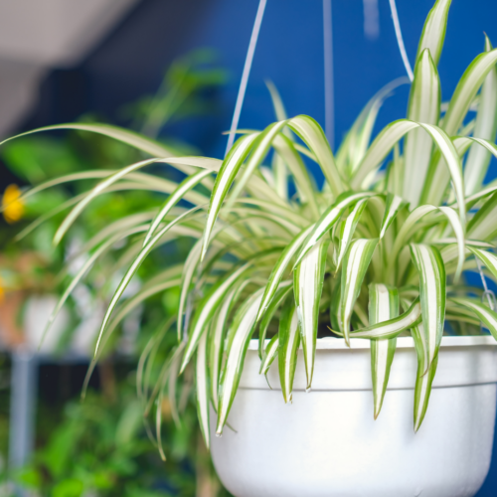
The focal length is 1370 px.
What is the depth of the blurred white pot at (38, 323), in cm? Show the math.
Edges: (46, 295), (46, 352)
True size ≈ 9.6 cm
Apparent size = 352 − 295 = 57 px
Depth = focal length × true size / apparent size = 1370 × 9.6 / 57 = 230.7 cm
